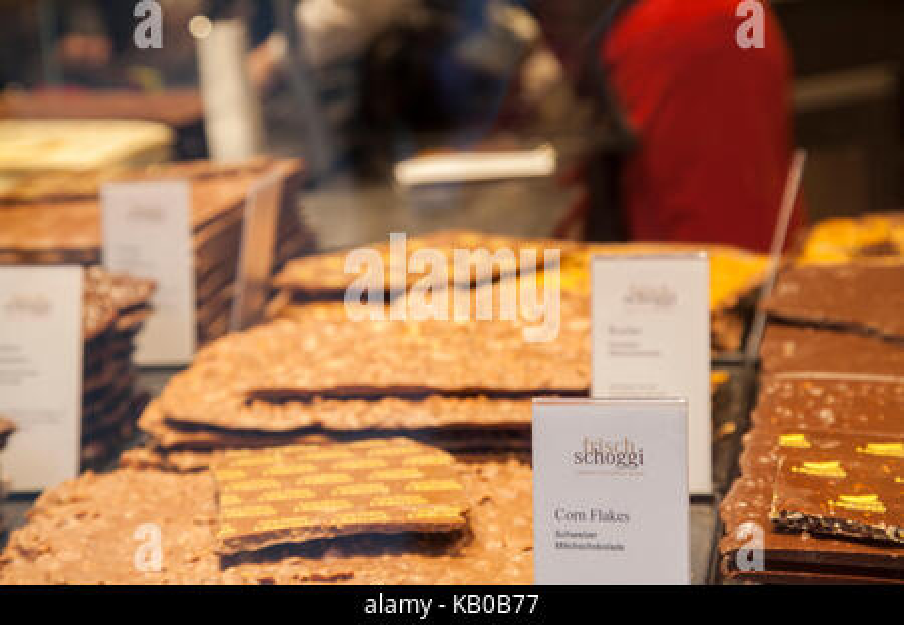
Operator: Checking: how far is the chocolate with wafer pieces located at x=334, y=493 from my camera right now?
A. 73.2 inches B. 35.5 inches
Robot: B
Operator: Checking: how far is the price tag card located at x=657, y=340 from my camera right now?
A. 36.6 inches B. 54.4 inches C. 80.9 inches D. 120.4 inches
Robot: A
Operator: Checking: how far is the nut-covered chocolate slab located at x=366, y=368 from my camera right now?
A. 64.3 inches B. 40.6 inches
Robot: B
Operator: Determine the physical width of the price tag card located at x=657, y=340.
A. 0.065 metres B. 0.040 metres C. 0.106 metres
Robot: A
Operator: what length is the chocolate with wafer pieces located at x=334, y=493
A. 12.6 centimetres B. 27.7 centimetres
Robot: A
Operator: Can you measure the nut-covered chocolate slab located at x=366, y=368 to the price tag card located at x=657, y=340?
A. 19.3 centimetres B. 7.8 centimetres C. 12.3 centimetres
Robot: A
